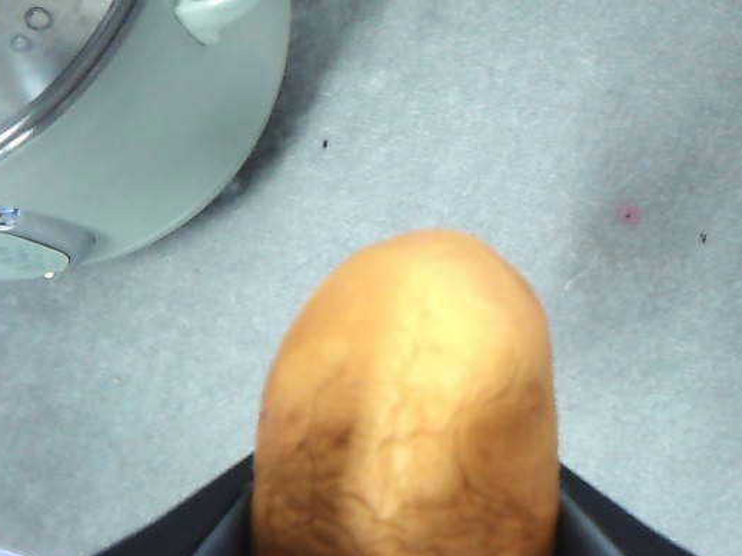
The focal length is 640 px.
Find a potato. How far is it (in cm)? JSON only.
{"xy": [405, 458], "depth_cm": 8.6}
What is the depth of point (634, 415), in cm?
32.3
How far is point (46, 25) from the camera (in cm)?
21.5
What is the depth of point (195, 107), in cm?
26.4
